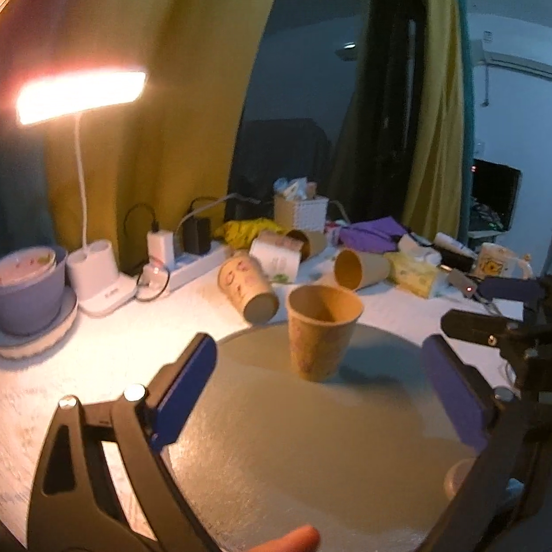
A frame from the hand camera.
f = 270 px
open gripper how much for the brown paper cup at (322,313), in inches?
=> The brown paper cup at (322,313): about 2.3 inches.
